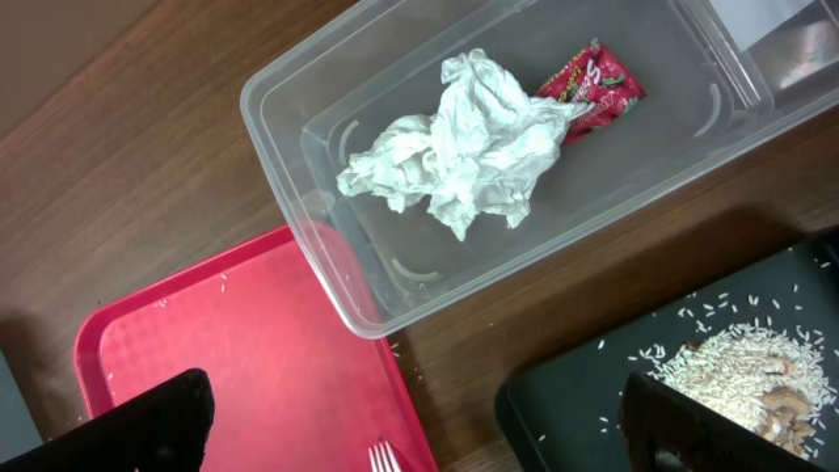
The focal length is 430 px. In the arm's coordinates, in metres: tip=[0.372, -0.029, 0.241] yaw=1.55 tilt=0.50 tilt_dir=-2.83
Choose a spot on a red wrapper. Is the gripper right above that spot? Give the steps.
Red wrapper: at (593, 80)
Going straight down, the gripper lands at: (467, 299)
Error right in the image: about 0.089 m
Error up in the image: about 0.157 m
Image right, in the arm's axes = (cos(yaw), sin(yaw)) = (cos(1.55), sin(1.55)) = (0.021, 1.000)
Image up, in the arm's axes = (-sin(yaw), cos(yaw)) = (-1.000, 0.021)
Move = error right * image right + error up * image up = 0.089 * (0.021, 1.000) + 0.157 * (-1.000, 0.021) = (-0.155, 0.092) m
New position = tip + move = (0.372, -0.029) + (-0.155, 0.092) = (0.217, 0.063) m
Length of the move = sqrt((-0.155)^2 + 0.092^2) = 0.180 m
Lined up (within 0.02 m)? 0.180 >= 0.02, so no
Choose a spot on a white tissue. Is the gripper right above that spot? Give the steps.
White tissue: at (467, 155)
Going straight down, the gripper lands at: (467, 299)
Error right in the image: about -0.001 m
Error up in the image: about 0.101 m
Image right, in the arm's axes = (cos(yaw), sin(yaw)) = (cos(1.55), sin(1.55)) = (0.021, 1.000)
Image up, in the arm's axes = (-sin(yaw), cos(yaw)) = (-1.000, 0.021)
Move = error right * image right + error up * image up = -0.001 * (0.021, 1.000) + 0.101 * (-1.000, 0.021) = (-0.101, 0.001) m
New position = tip + move = (0.372, -0.029) + (-0.101, 0.001) = (0.271, -0.028) m
Length of the move = sqrt((-0.101)^2 + 0.001^2) = 0.101 m
Lined up (within 0.02 m)? 0.101 >= 0.02, so no
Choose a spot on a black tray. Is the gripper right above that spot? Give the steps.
Black tray: at (555, 400)
Going straight down, the gripper lands at: (467, 299)
Error right in the image: about 0.064 m
Error up in the image: about -0.082 m
Image right, in the arm's axes = (cos(yaw), sin(yaw)) = (cos(1.55), sin(1.55)) = (0.021, 1.000)
Image up, in the arm's axes = (-sin(yaw), cos(yaw)) = (-1.000, 0.021)
Move = error right * image right + error up * image up = 0.064 * (0.021, 1.000) + (-0.082) * (-1.000, 0.021) = (0.083, 0.062) m
New position = tip + move = (0.372, -0.029) + (0.083, 0.062) = (0.455, 0.033) m
Length of the move = sqrt(0.083^2 + 0.062^2) = 0.104 m
Lined up (within 0.02 m)? 0.104 >= 0.02, so no
